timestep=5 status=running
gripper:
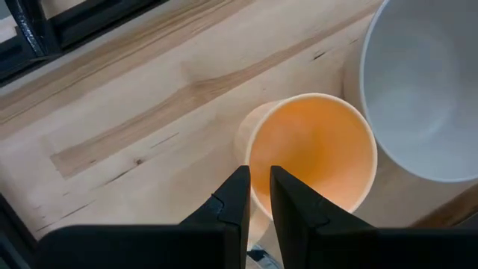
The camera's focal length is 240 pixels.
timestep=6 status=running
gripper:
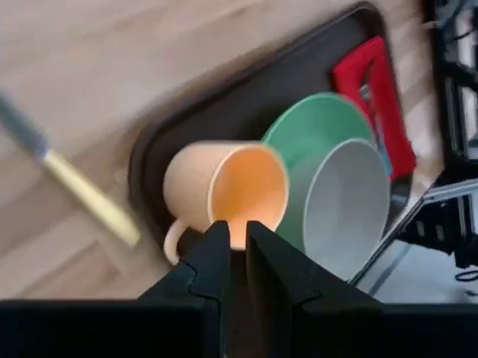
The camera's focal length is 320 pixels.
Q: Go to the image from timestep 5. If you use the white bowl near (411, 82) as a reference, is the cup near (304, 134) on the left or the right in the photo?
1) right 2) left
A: 2
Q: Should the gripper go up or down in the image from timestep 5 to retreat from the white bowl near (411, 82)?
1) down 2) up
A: 1
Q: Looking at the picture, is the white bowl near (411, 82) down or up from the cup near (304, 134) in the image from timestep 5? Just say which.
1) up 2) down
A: 1
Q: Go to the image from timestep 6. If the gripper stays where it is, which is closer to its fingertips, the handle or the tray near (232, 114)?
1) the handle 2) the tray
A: 1
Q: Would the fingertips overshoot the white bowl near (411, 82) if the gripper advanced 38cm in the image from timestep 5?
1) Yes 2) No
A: 1
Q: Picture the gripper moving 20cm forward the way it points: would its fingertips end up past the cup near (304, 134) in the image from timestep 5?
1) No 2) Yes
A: 2
